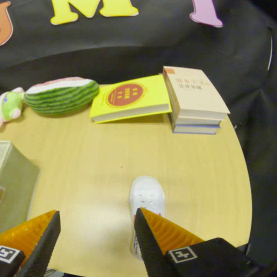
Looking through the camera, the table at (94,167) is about 17.4 in away.
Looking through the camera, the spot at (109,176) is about 16.8 in away.
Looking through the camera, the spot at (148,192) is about 14.2 in away.
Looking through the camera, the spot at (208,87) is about 20.0 in away.
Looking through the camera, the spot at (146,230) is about 4.4 in away.
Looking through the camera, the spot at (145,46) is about 22.9 in away.
